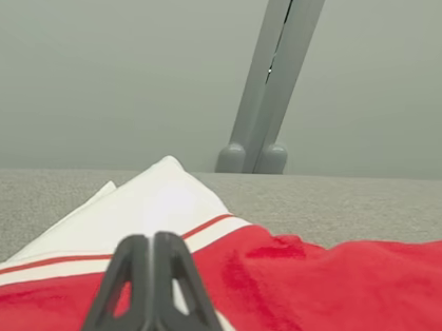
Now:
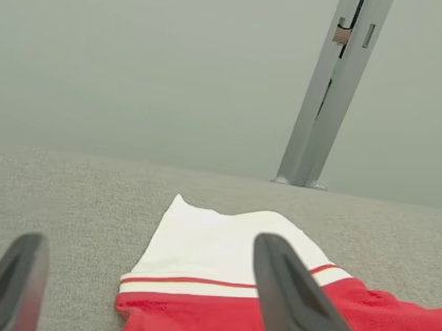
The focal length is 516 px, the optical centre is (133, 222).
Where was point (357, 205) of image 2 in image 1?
[345, 198]
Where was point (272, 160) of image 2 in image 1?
[224, 124]
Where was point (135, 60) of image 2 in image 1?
[47, 22]
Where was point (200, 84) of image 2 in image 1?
[132, 45]
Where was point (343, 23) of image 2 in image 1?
out of view
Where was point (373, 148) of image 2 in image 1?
[335, 98]
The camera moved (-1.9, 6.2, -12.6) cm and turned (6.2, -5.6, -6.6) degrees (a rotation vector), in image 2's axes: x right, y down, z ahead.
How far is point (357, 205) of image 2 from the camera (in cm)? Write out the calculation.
In image 1: (345, 198)
Lens distortion: small
Without the rotation = (345, 198) rotated by (-6.2, 5.6, 6.6) degrees = (406, 283)
Parallax in y = 283 - 205 = 78 px
Pixels from centre = 283 - 222 = 61 px
Depth = (focal length * move down - pixels from centre * move ahead) / parallax = (516 * 6.2 - 61 * (-12.6)) / 78 = (3199.2 - (-768.6)) / 78 = 3967.8 / 78 = 50.9 cm
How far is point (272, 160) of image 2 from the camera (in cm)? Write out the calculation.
In image 1: (224, 124)
Lens distortion: small
Without the rotation = (224, 124) rotated by (-6.2, 5.6, 6.6) degrees = (283, 193)
Parallax in y = 193 - 160 = 33 px
Pixels from centre = 193 - 222 = -29 px
Depth = (focal length * move down - pixels from centre * move ahead) / parallax = (516 * 6.2 - (-29) * (-12.6)) / 33 = (3199.2 - 365.4) / 33 = 2833.8 / 33 = 85.9 cm
